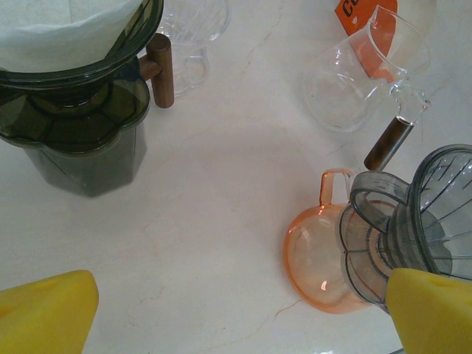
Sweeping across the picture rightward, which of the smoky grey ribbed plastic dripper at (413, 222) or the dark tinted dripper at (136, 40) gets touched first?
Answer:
The dark tinted dripper.
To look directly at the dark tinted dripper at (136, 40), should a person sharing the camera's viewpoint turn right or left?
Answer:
Left.
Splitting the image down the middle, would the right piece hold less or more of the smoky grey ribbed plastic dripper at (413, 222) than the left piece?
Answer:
More.
